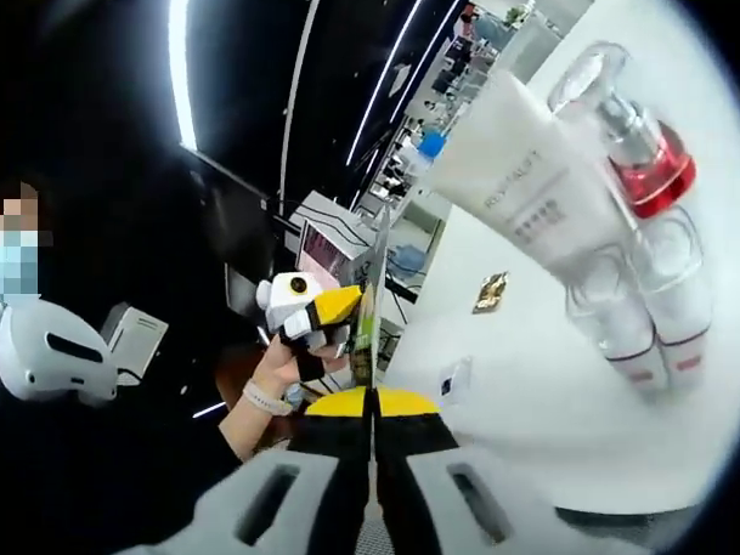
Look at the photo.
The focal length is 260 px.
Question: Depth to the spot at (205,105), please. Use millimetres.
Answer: 1508 mm

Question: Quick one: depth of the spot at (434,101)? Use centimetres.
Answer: 447.2 cm

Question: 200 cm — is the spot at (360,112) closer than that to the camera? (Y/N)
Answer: N

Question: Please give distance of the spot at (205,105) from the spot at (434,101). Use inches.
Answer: 185.3 in

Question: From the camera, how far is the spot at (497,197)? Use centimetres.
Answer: 8.6 cm

